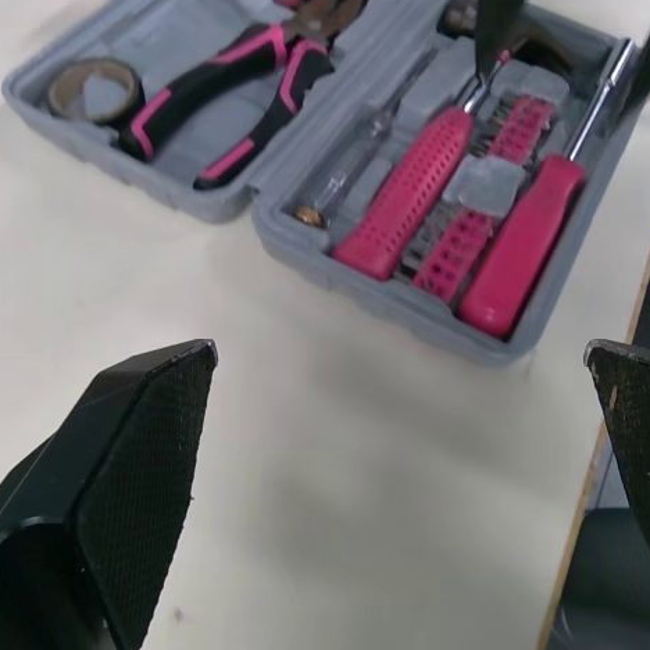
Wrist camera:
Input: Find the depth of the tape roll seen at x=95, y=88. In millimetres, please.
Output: roughly 249 millimetres
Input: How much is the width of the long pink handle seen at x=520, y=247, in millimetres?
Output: roughly 21 millimetres
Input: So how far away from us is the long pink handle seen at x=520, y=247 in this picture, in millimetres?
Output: roughly 213 millimetres
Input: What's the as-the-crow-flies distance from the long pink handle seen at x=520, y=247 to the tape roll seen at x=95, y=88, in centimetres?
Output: roughly 20.3 centimetres
